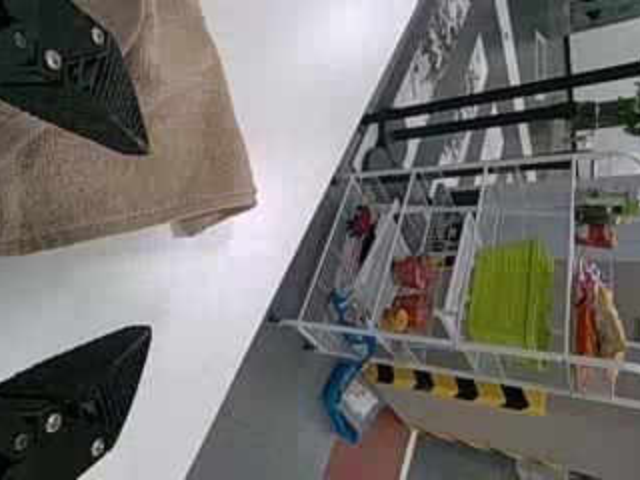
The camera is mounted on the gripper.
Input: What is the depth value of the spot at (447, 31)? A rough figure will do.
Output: Roughly 10 ft
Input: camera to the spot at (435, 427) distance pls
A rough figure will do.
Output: Roughly 8 ft
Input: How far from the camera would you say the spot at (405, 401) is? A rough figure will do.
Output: Roughly 7 ft
